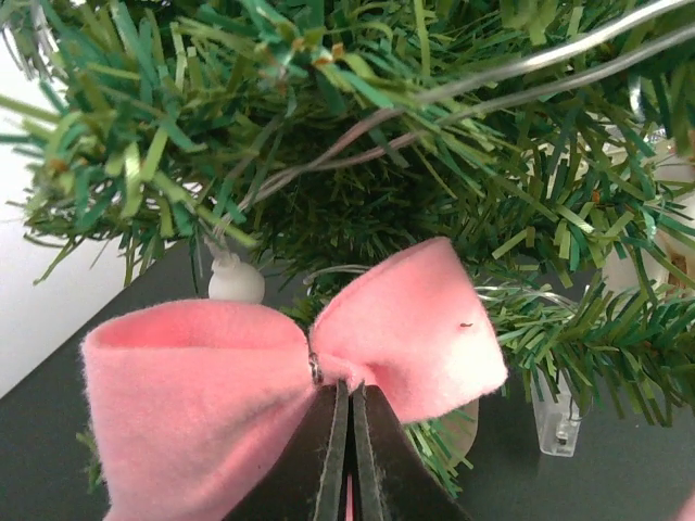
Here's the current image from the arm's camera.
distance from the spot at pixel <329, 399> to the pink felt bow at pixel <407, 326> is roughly 3 cm
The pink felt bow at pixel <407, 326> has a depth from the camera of 10 cm.
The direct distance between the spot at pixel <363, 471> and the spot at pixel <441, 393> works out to 5 cm.
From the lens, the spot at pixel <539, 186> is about 10 cm away.
